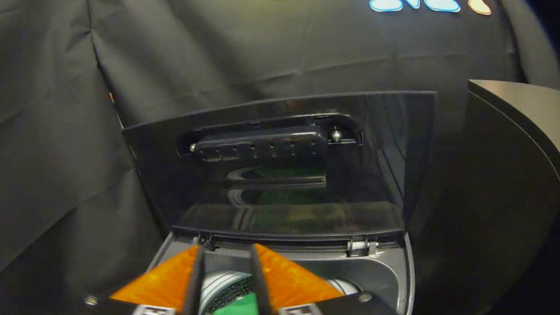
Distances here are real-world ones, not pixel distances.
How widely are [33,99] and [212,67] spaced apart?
54.0 centimetres

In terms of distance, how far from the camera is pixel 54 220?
0.400 meters

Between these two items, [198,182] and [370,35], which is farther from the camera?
[370,35]

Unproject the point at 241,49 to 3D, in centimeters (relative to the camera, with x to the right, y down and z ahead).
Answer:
(-9.6, -35.4, 60.3)

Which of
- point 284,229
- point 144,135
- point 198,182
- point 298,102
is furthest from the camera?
point 284,229

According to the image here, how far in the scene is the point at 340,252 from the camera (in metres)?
0.295

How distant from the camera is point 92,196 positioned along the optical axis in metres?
0.519

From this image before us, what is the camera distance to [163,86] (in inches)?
23.80

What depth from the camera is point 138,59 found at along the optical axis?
0.546 m

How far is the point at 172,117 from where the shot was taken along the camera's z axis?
9.52 inches

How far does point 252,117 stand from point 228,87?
47.2 cm

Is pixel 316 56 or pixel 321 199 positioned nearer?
pixel 321 199

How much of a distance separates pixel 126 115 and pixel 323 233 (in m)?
0.660

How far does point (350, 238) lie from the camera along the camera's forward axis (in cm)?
29.8

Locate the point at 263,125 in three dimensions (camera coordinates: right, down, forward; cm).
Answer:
(-1.6, -3.8, 23.7)

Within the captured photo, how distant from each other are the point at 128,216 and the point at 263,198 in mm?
586

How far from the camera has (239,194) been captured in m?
0.295
